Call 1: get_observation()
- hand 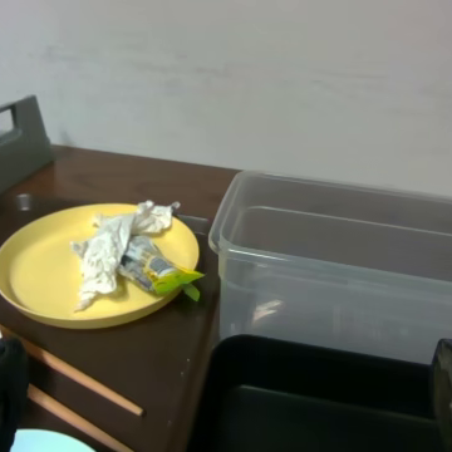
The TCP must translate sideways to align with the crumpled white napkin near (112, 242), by 10.3 centimetres left.
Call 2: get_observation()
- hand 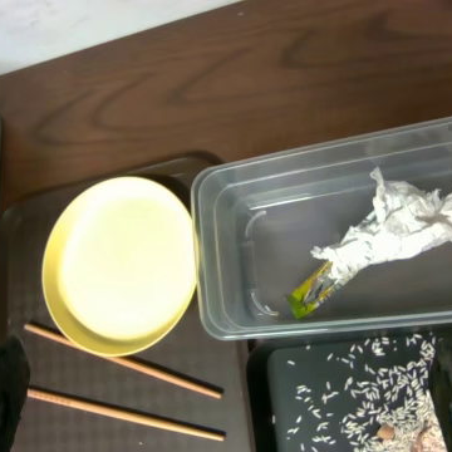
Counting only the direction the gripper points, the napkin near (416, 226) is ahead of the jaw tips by 21.3 centimetres.
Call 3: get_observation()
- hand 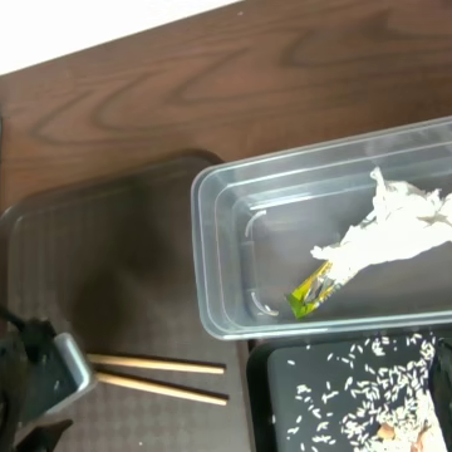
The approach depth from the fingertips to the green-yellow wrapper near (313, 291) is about 21.4 centimetres.
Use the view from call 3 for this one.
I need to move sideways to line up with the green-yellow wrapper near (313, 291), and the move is 7.3 centimetres right.
